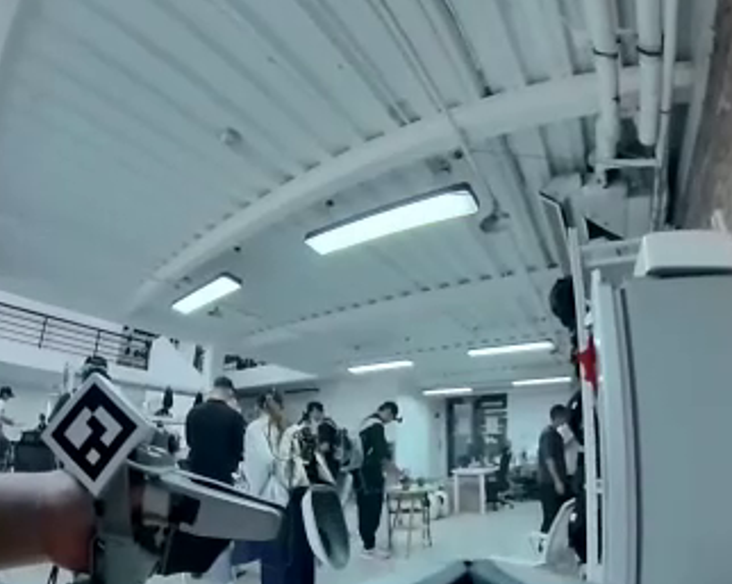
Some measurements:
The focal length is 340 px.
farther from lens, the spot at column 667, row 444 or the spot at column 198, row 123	spot at column 198, row 123
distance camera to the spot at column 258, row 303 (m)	4.31
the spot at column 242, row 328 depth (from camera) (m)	4.47
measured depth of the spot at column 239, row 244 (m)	3.30
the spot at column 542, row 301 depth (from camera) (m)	3.47
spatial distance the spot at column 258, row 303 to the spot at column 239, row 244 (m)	1.16
